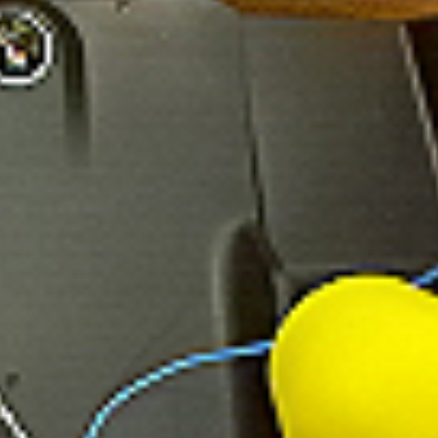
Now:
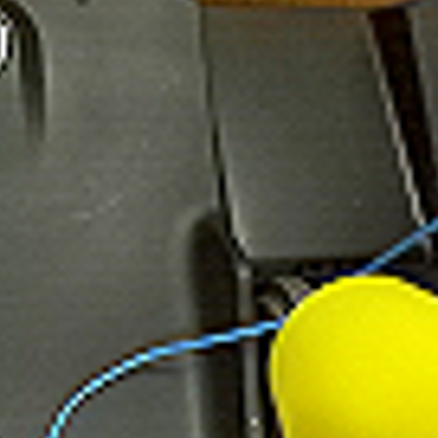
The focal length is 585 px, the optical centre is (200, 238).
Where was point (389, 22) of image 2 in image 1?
[427, 33]
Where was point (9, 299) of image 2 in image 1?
[50, 303]
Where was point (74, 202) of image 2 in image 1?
[114, 209]
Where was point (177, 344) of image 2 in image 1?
[215, 352]
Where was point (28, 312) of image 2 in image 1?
[69, 316]
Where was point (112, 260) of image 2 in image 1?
[151, 267]
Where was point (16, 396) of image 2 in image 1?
[55, 398]
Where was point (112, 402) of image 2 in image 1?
[148, 407]
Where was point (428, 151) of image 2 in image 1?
out of view
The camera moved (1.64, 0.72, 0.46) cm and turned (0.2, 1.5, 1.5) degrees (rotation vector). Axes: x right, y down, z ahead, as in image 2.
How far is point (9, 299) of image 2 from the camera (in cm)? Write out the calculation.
Match in image 1: (50, 303)
Lens distortion: small
With the camera's turn undone = (50, 303) rotated by (-0.2, -1.5, -1.5) degrees = (35, 310)
Disparity in x = 35 - 9 = 26 px
Pixels from centre = 35 - 200 = -165 px
Depth = (focal length · move right - pixels from centre · move ahead) / disparity = (585 · 1.64 - (-165) · 0.46) / 26 = (959.4 - (-75.9)) / 26 = 1035.3 / 26 = 39.8 cm
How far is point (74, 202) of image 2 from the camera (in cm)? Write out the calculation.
Match in image 1: (114, 209)
Lens distortion: small
With the camera's turn undone = (114, 209) rotated by (-0.2, -1.5, -1.5) degrees = (98, 213)
Disparity in x = 98 - 74 = 24 px
Pixels from centre = 98 - 200 = -102 px
Depth = (focal length · move right - pixels from centre · move ahead) / disparity = (585 · 1.64 - (-102) · 0.46) / 24 = (959.4 - (-46.92)) / 24 = 1006.32 / 24 = 41.9 cm
